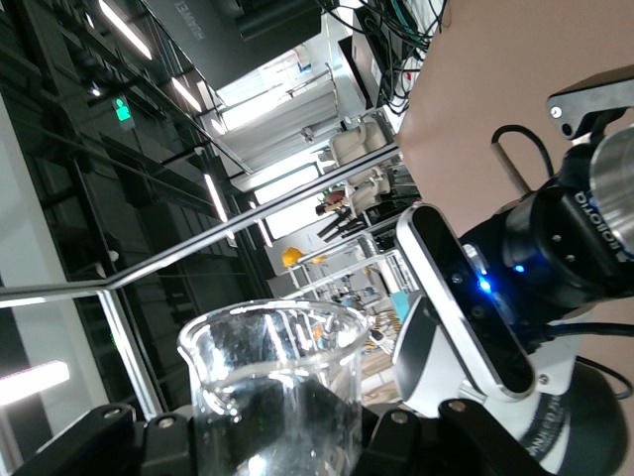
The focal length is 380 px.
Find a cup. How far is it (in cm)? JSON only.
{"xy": [275, 364], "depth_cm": 11.1}
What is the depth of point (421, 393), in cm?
26.4
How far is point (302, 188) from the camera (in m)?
1.314
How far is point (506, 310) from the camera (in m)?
0.229
